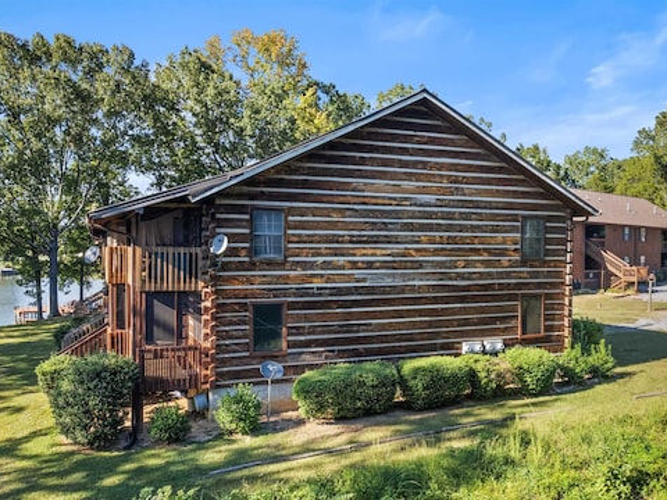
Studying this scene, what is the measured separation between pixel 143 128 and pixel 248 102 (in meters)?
6.37

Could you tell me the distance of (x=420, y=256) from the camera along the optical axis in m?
14.6

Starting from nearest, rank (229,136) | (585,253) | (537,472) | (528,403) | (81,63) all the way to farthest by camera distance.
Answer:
(537,472) < (528,403) < (81,63) < (229,136) < (585,253)

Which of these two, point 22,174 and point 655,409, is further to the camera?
point 22,174

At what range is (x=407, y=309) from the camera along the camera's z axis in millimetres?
14503

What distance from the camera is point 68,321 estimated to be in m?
28.7

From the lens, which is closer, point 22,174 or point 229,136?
point 22,174

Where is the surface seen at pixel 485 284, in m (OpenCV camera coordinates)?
(4.61, 1.03, 15.30)

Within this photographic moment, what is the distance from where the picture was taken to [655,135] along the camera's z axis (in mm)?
68565

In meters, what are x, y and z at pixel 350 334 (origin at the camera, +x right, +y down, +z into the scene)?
(0.48, 2.27, 13.91)

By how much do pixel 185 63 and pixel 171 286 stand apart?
2445cm

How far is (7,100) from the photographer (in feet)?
90.9

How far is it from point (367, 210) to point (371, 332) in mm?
3353

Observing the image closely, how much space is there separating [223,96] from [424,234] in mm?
22451

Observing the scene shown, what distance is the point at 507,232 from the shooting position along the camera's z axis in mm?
15540

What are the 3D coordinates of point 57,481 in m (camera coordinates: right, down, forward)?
(-4.85, 4.09, 9.48)

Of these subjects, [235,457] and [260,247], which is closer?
[235,457]

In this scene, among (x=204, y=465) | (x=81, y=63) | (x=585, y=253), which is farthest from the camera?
(x=585, y=253)

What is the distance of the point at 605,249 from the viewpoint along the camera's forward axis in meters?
42.0

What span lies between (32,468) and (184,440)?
2.75 metres

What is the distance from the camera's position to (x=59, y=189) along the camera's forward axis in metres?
30.8

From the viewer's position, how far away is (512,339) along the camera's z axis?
15638 mm

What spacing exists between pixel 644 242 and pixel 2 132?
49504 mm
